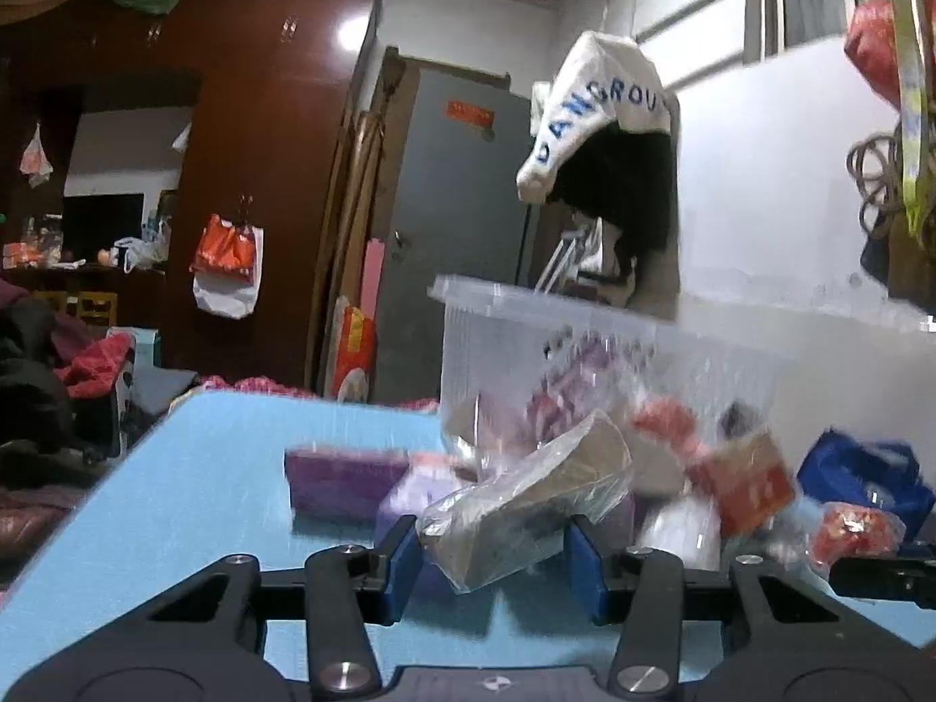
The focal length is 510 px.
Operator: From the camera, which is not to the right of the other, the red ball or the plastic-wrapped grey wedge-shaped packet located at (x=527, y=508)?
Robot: the plastic-wrapped grey wedge-shaped packet
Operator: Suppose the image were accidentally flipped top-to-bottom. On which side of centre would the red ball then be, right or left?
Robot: right
